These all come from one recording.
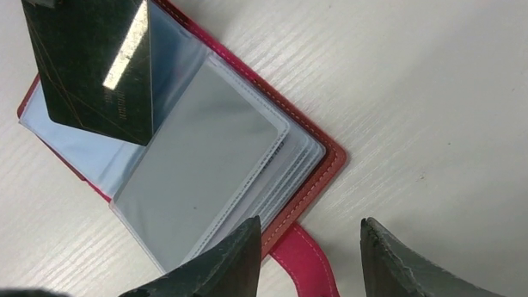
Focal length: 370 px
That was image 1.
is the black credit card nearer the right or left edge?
left

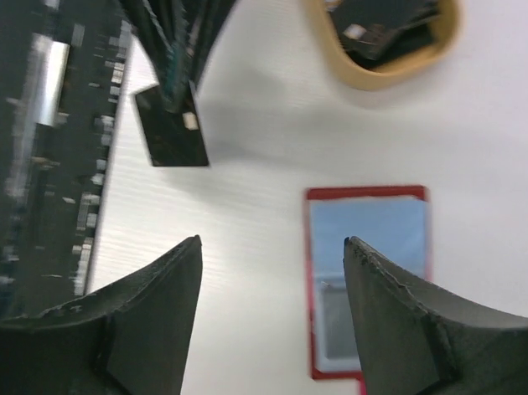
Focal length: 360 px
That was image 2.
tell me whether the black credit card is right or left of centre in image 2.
right

